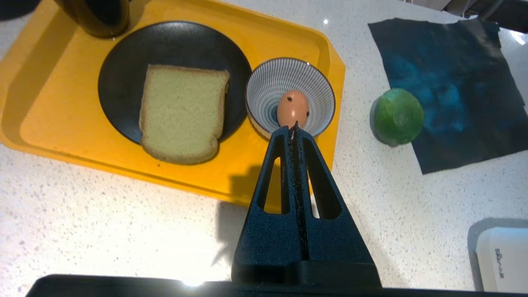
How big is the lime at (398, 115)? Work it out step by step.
Real span ≈ 7.5 cm
Edges: (398, 88), (398, 144)
Span in pixels = 144 − 88 = 56 px
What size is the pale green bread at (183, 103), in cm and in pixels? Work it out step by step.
Real span ≈ 12.2 cm
Edges: (176, 163), (188, 68)
Span in pixels = √((188 − 176)² + (163 − 68)²) = 96 px
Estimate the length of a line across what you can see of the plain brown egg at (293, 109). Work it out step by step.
Real span ≈ 4.0 cm
Edges: (277, 109), (308, 109)
Span in pixels = 308 − 277 = 31 px
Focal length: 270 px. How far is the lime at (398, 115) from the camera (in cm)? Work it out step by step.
Distance = focal length × real span ÷ span in pixels = 270 × 7.5 ÷ 56 = 36.2 cm
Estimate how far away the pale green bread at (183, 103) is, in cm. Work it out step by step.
Distance = focal length × real span ÷ span in pixels = 270 × 12.2 ÷ 96 = 34.3 cm
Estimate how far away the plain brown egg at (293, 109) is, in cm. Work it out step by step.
Distance = focal length × real span ÷ span in pixels = 270 × 4.0 ÷ 31 = 34.8 cm
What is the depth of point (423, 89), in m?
0.422
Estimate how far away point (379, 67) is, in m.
0.431
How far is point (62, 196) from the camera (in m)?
0.315
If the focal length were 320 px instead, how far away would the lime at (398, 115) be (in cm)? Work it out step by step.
Distance = focal length × real span ÷ span in pixels = 320 × 7.5 ÷ 56 = 42.9 cm
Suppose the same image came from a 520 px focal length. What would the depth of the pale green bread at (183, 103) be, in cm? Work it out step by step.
Distance = focal length × real span ÷ span in pixels = 520 × 12.2 ÷ 96 = 66.1 cm
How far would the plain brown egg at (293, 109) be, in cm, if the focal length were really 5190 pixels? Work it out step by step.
Distance = focal length × real span ÷ span in pixels = 5190 × 4.0 ÷ 31 = 669.7 cm
